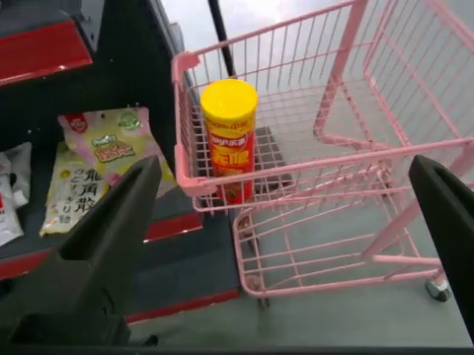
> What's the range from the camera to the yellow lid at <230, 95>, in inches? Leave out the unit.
15.3
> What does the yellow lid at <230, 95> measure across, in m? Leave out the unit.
0.067
